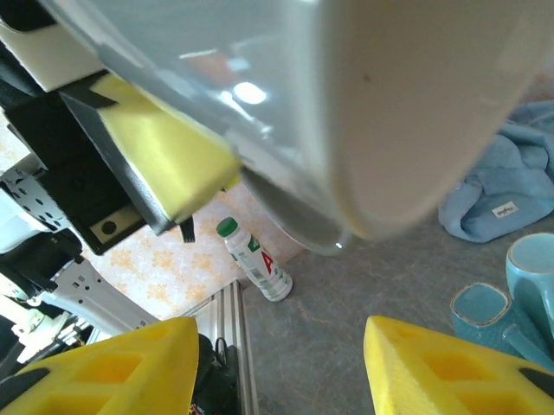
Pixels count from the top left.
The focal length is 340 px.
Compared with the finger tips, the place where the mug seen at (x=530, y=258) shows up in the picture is higher.
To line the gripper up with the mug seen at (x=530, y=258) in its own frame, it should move 10.2 inches to the right and 5.1 inches down.
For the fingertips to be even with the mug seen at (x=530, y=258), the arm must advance 8.6 inches.
